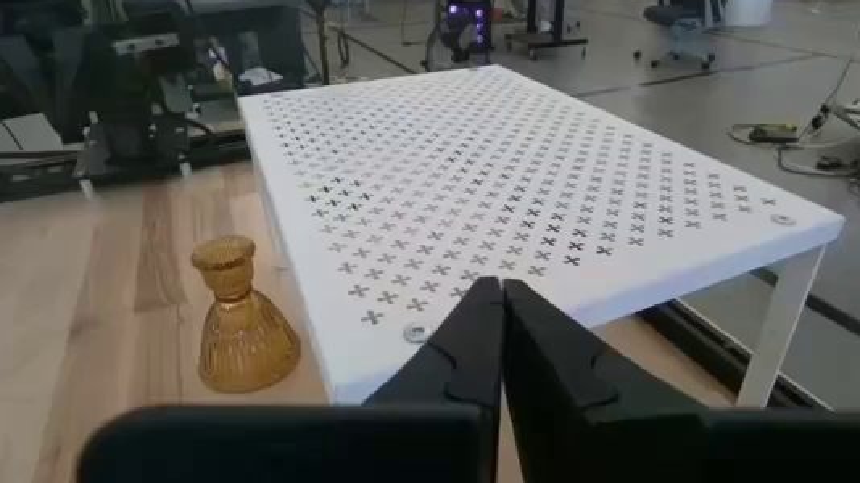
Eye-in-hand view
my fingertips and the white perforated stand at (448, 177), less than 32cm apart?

yes

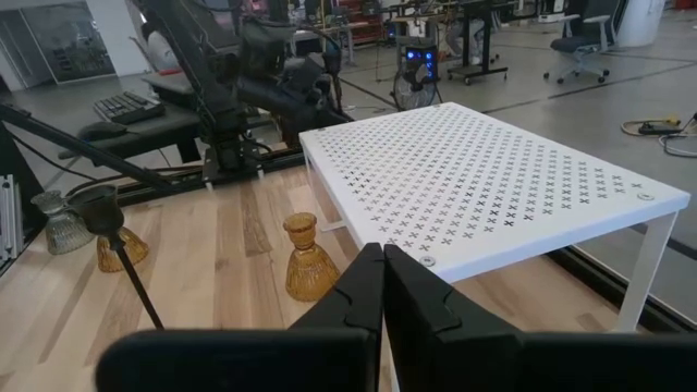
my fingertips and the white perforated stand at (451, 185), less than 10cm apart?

no

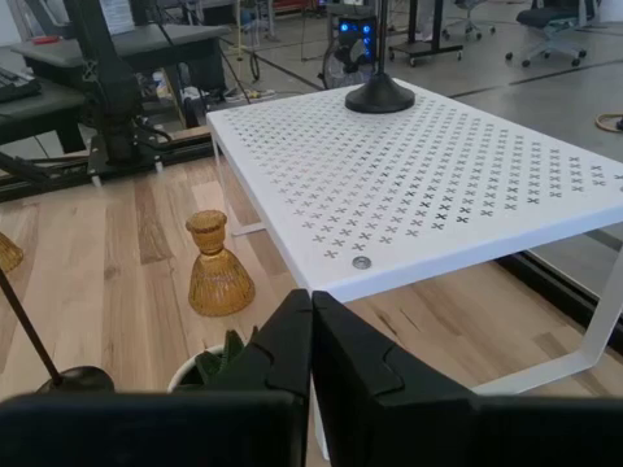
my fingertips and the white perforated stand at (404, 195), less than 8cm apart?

no

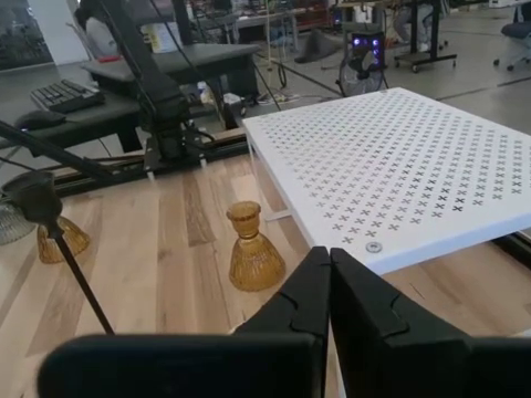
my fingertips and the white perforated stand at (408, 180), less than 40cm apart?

yes

